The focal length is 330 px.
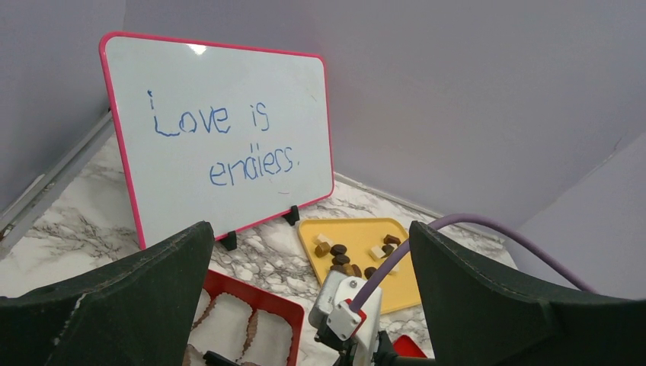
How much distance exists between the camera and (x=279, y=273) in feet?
1.848

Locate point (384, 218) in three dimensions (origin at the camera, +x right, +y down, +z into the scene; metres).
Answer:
(0.143, 0.077, 0.810)

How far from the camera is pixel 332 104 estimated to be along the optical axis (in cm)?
75.8

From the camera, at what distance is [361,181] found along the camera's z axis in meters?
0.912

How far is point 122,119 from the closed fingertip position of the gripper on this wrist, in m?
0.371

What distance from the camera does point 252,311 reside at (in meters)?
0.476

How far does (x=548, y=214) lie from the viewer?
38.98 inches

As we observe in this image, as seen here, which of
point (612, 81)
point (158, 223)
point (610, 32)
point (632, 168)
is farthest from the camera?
point (632, 168)

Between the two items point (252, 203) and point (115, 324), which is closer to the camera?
point (115, 324)

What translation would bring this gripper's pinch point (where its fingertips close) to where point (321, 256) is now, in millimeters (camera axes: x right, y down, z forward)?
(-2, 113, 479)

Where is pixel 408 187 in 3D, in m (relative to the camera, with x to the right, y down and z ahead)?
(0.233, 0.003, 0.932)

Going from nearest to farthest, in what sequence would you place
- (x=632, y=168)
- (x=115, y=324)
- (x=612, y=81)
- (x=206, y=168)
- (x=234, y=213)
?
(x=115, y=324) → (x=206, y=168) → (x=234, y=213) → (x=612, y=81) → (x=632, y=168)

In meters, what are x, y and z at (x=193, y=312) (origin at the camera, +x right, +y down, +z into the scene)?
(-0.051, 0.048, 0.125)

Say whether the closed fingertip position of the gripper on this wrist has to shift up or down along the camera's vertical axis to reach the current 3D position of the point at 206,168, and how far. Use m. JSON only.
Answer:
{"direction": "up", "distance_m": 0.046}

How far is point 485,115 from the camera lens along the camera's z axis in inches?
31.03

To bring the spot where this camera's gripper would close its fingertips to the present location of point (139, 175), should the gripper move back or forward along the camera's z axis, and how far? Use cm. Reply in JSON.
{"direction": "forward", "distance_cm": 27.8}

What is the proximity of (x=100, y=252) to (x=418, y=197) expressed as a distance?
77.3cm

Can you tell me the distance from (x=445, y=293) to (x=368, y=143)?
743 mm

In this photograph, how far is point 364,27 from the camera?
0.650 meters

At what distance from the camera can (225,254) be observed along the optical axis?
0.539 meters

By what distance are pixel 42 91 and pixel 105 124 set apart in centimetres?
19.5

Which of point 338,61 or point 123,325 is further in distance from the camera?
point 338,61

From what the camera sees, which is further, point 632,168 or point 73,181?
point 632,168

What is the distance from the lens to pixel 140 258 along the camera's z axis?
0.323ft

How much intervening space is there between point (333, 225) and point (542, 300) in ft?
2.157

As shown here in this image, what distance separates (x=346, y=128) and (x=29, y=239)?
61.2cm

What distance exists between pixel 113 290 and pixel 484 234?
3.667 feet
